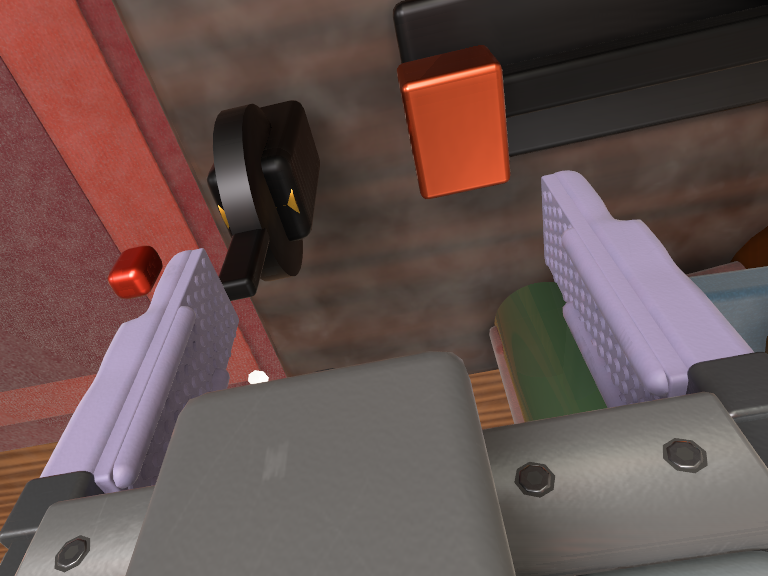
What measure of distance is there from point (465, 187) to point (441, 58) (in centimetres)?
8.1

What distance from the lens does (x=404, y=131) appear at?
432mm

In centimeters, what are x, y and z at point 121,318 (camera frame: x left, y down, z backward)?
(74.4, 8.6, -153.5)

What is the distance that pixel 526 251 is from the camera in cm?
50.6

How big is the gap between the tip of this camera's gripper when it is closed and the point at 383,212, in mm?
322

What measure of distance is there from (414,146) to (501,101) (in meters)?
0.058

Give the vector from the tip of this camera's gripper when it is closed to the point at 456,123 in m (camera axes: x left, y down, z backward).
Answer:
(-0.045, -0.089, -0.169)

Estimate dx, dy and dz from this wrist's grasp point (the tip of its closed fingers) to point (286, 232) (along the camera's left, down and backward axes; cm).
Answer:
(5.6, -2.3, -16.4)

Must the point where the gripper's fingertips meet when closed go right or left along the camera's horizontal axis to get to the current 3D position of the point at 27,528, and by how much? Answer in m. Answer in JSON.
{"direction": "left", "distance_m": 0.055}

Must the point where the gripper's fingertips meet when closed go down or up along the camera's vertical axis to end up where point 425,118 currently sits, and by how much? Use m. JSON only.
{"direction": "up", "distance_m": 0.091}

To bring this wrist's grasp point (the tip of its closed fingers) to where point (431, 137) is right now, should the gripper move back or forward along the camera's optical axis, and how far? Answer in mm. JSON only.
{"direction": "forward", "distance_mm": 174}

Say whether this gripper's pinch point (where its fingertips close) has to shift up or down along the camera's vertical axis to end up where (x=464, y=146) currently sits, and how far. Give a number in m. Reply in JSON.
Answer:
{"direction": "up", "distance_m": 0.078}

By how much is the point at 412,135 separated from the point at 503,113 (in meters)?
0.056

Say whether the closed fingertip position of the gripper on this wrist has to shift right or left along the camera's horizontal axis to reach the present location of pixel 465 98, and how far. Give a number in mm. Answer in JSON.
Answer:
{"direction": "right", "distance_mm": 50}

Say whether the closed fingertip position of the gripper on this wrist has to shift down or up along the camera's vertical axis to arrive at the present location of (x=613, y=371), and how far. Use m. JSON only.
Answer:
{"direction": "down", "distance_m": 0.028}

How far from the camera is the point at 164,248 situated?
140.8 cm

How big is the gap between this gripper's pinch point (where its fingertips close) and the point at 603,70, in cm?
28.2

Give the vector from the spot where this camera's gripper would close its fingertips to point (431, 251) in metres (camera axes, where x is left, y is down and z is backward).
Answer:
(-0.046, -0.024, -0.343)

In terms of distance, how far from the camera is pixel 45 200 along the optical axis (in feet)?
4.292

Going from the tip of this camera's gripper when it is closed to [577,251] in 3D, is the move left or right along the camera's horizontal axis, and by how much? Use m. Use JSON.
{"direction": "right", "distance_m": 0.044}
